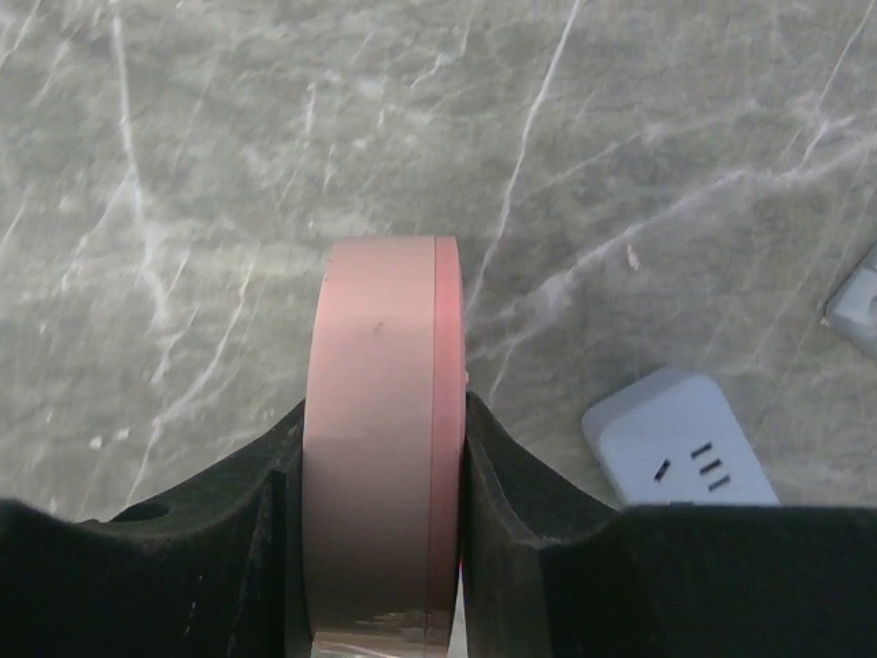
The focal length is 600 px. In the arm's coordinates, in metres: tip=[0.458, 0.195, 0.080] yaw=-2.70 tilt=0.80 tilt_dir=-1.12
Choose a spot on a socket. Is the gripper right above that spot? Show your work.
Socket: at (662, 431)
Going straight down, the gripper lands at: (394, 400)
Offset right in the image ~ 0.084 m
Offset up in the image ~ -0.019 m
Image right, in the arm's axes = (cos(yaw), sin(yaw)) = (cos(-2.70), sin(-2.70)) = (-0.904, -0.427)
Image up, in the arm's axes = (-sin(yaw), cos(yaw)) = (0.427, -0.904)
Move = offset right * image right + offset up * image up = 0.084 * (-0.904, -0.427) + (-0.019) * (0.427, -0.904) = (-0.084, -0.019) m
Target = tip + move = (0.458, 0.195) + (-0.084, -0.019) = (0.374, 0.176) m
Length of the move = sqrt((-0.084)**2 + (-0.019)**2) = 0.086 m
Lined up (within 0.02 m)? 0.086 >= 0.02, so no
